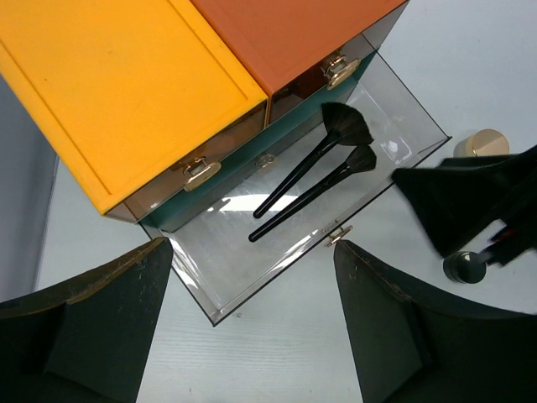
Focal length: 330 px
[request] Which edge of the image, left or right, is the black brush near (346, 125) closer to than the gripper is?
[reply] right
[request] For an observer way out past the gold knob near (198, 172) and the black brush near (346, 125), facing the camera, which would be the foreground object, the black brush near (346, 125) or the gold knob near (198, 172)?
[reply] the black brush
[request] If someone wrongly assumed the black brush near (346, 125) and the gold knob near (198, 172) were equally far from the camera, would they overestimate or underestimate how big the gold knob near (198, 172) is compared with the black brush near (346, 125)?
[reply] overestimate
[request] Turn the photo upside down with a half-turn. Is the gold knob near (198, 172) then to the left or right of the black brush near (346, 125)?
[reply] right
